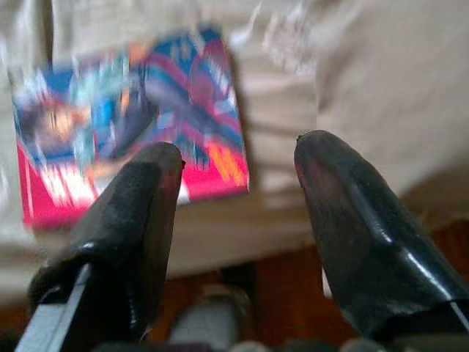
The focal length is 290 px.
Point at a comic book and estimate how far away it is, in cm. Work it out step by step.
Location: (89, 113)
Edge pixels: (17, 146), (237, 108)
Span in the image = √((237 − 17)² + (146 − 108)²) = 223 px
Real span ≈ 22.4 cm
Depth = focal length × real span / span in the image = 290 × 22.4 / 223 = 29.1 cm
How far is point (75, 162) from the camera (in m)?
0.28
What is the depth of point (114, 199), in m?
0.06
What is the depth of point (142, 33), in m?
0.30
